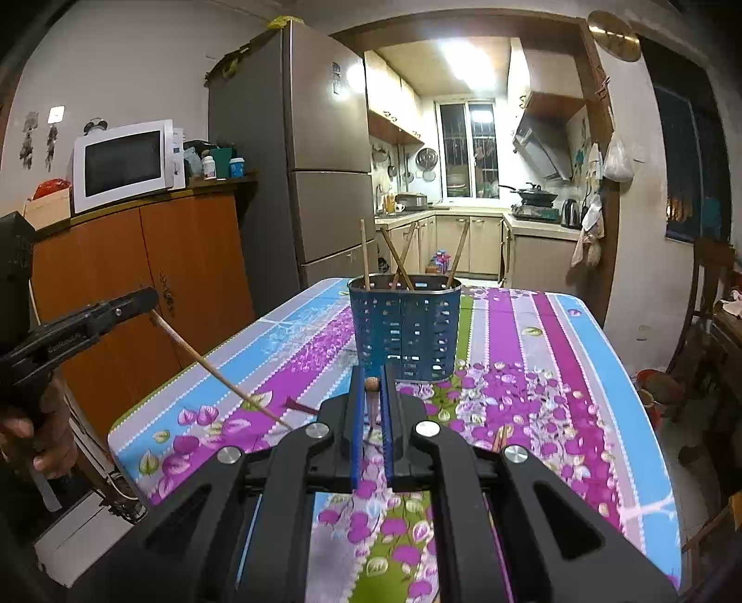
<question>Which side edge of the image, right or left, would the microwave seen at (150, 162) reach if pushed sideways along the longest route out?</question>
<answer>Right.</answer>
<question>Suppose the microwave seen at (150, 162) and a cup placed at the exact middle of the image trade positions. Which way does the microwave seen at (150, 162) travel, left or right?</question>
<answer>Right.</answer>
